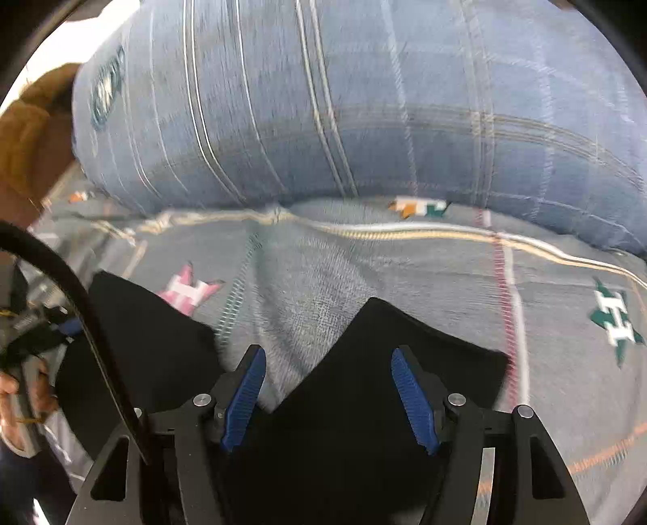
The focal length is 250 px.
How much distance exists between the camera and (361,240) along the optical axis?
20.0 centimetres

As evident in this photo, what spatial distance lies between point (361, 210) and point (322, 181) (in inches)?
2.75

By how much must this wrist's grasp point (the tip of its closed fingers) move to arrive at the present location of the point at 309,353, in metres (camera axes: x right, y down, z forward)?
(-0.010, 0.006, 0.021)

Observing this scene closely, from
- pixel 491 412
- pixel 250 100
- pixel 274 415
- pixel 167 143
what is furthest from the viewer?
pixel 167 143

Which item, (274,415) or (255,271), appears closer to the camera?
(274,415)

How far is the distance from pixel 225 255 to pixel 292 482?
0.657 feet

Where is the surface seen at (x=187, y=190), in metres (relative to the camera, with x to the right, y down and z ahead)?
(-0.204, -0.141, 0.312)

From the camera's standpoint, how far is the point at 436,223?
7.88 inches

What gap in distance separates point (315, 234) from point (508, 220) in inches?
7.43

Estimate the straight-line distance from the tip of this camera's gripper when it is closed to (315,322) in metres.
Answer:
0.036

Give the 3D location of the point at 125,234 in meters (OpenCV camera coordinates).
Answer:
(-0.358, -0.092, 0.335)

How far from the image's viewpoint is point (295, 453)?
112 mm

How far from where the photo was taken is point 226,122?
0.229 meters

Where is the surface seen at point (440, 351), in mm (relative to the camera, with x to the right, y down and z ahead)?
(70, 40, 134)

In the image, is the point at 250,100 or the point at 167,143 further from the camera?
the point at 167,143

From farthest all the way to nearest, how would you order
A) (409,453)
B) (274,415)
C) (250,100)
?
(250,100) > (274,415) > (409,453)

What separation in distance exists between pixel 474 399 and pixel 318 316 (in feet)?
0.369

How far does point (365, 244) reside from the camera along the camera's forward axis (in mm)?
197

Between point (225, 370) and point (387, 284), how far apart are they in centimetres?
12.6

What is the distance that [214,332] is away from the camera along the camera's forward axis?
0.569ft

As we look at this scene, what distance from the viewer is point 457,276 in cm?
16.3

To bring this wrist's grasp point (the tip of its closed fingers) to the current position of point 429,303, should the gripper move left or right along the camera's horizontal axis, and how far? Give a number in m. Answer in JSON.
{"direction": "right", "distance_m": 0.069}

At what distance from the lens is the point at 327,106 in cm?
20.1

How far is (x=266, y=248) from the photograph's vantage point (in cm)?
21.8

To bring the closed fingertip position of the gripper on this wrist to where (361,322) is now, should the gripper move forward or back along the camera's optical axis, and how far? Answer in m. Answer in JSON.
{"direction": "forward", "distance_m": 0.027}

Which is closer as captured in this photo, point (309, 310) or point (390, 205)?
point (309, 310)

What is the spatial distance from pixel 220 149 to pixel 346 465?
333 millimetres
